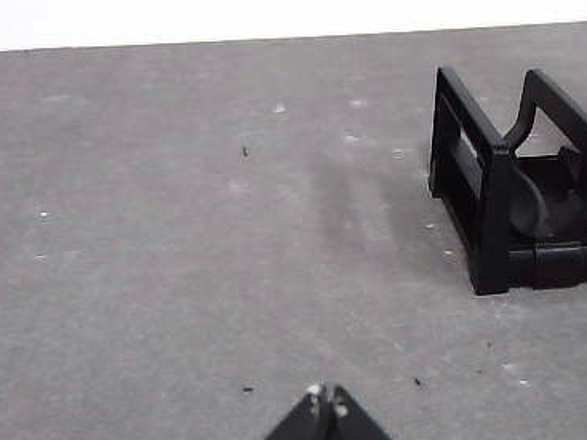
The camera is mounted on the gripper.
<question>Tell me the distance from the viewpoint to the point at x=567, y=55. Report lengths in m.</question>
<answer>0.68 m</answer>
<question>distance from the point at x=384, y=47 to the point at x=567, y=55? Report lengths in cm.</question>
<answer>17 cm</answer>
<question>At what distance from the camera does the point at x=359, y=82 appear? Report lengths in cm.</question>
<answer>64 cm</answer>
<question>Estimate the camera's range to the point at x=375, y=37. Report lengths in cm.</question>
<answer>76 cm</answer>
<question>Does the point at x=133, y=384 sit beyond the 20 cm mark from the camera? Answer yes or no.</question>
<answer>yes</answer>
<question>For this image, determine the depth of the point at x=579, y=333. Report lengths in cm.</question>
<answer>33 cm</answer>
